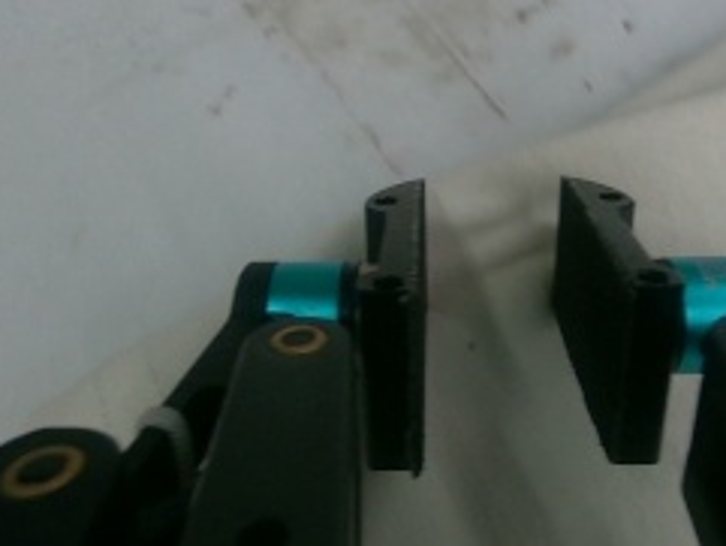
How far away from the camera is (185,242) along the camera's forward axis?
12.2 centimetres

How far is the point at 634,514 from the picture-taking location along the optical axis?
0.341 feet

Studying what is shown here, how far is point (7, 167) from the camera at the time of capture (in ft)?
0.42

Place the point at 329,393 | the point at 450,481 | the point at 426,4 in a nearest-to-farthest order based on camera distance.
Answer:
the point at 329,393 < the point at 450,481 < the point at 426,4

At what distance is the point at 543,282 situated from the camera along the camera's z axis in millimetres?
114

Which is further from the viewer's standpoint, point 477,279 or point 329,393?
point 477,279

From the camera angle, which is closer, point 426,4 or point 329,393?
point 329,393

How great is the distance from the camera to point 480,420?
0.359ft

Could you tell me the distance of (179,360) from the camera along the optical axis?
4.54 inches

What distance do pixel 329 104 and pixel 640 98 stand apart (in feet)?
0.20

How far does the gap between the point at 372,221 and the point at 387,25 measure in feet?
0.18

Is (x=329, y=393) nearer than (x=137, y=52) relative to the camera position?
Yes

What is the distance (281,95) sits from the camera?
0.418 ft

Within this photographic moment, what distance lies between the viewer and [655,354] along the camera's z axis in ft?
0.23

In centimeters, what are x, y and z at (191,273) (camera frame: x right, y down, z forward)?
(-3.0, 0.0, 12.0)

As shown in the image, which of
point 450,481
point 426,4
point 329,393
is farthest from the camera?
point 426,4

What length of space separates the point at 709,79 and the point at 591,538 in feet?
0.29

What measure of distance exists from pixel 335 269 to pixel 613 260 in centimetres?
3.3

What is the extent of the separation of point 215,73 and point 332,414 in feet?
0.30

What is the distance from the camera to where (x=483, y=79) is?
124 millimetres

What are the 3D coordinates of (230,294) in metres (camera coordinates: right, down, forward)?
(-0.023, 0.004, 0.119)

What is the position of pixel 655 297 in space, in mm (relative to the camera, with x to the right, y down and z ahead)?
(32, 3, 69)

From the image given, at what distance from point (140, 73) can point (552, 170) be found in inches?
3.23
